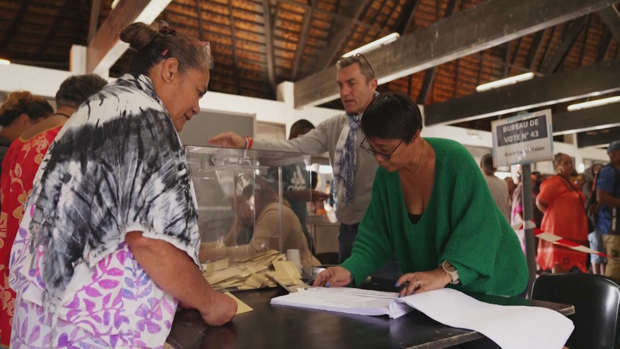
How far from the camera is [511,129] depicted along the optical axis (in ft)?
12.7

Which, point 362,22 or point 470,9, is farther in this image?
point 362,22

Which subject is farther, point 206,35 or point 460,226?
point 206,35

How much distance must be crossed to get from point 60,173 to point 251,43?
769 cm

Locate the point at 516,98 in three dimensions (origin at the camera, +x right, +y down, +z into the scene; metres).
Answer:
(3.46, -1.28, 8.40)

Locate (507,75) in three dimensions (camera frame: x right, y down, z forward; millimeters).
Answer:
(4321, -2166, 10961)

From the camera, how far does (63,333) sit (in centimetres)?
103

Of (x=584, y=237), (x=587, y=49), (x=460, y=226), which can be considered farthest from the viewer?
(x=587, y=49)

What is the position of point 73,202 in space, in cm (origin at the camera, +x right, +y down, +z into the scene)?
(-48, 6, 102)

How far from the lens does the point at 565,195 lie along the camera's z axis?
210 inches

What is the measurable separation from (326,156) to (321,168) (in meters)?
1.37

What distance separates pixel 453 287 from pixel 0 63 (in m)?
6.05

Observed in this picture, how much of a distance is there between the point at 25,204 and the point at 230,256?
0.80m

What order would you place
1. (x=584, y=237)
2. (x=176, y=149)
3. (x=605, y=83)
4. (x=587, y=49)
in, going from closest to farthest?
(x=176, y=149)
(x=584, y=237)
(x=605, y=83)
(x=587, y=49)

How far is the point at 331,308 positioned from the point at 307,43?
7862 mm

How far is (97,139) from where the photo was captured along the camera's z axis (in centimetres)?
105

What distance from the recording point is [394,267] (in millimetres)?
2312

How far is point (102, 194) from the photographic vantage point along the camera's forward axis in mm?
1032

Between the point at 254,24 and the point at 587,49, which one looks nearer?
the point at 254,24

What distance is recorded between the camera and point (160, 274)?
1.06 metres

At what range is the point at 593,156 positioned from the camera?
13.9m

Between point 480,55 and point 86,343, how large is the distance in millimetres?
10672

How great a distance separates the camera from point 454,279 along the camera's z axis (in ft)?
4.74
